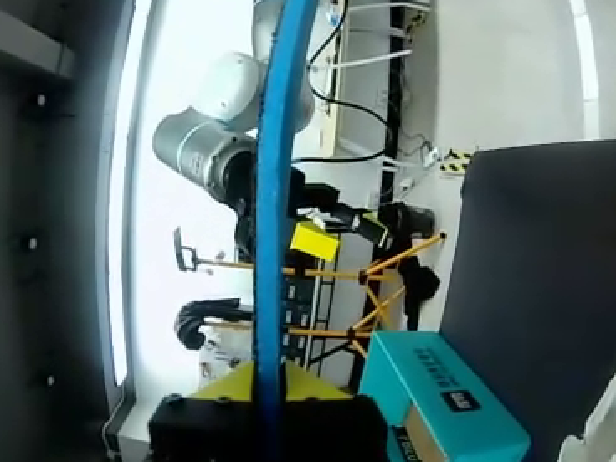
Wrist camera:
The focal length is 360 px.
Straight-line distance, the spot at <221, 332> to the shoebox at <439, 420>: 2.96 metres.
Measured from the camera, the shoebox at <439, 420> is 0.43 metres away.
The estimated depth of the spot at <221, 332> from the camera is 3.14 metres.
Along the depth axis, the spot at <382, 20> lies beyond the spot at <400, 407> by 2.21 metres.
Comparing how far the spot at <285, 392> and the spot at <551, 119> are from the camera, the nearer is the spot at <285, 392>.
